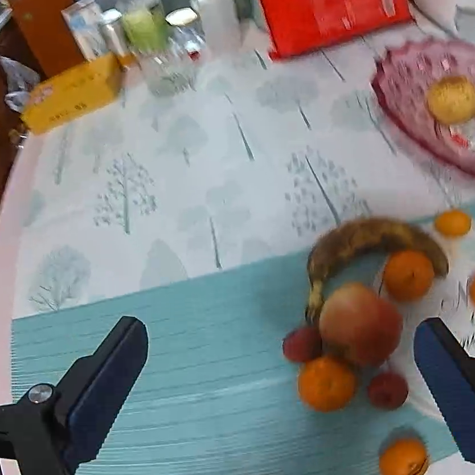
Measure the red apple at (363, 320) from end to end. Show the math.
True size: about 5.1 cm
Endpoints: (340, 351), (382, 297)
Apparent size = sqrt((382 - 340)^2 + (351 - 297)^2) = 68 px
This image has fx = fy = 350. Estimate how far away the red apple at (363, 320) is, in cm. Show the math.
Depth = focal length * true size / apparent size = 350 * 5.1 / 68 = 26.2 cm
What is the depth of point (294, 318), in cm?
30.7
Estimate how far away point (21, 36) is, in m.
1.37
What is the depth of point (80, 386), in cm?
7.1
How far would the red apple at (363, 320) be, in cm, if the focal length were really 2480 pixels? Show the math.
Depth = focal length * true size / apparent size = 2480 * 5.1 / 68 = 186.0 cm
